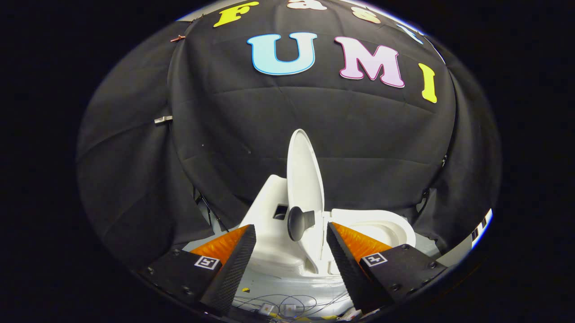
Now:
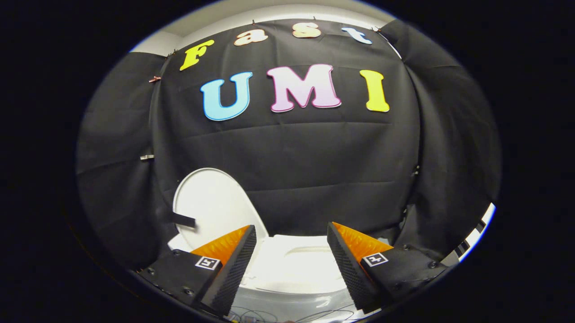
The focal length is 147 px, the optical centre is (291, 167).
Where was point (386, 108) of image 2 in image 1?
[435, 100]
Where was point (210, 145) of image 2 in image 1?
[259, 102]
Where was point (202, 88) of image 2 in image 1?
[249, 40]
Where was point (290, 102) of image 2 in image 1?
[360, 71]
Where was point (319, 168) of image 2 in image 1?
[376, 141]
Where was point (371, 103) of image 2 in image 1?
[425, 93]
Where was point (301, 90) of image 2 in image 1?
[371, 64]
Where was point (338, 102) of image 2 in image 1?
[402, 84]
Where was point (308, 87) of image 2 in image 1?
[377, 63]
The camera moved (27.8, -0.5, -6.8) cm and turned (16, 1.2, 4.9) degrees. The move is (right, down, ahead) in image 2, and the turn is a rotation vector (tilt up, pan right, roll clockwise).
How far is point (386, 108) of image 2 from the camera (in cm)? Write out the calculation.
Same point in image 1: (435, 100)
Lens distortion: too large to triangulate
Estimated depth ≈ 67.1 cm
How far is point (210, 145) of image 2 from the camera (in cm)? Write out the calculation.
Same point in image 1: (259, 102)
Lens distortion: too large to triangulate
Estimated depth ≈ 75.0 cm
